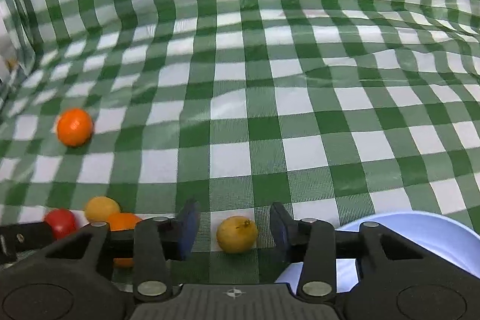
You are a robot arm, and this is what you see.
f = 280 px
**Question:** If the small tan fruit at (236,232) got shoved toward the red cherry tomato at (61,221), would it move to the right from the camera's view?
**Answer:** No

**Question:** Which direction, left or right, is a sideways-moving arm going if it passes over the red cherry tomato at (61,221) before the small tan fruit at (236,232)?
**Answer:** Right

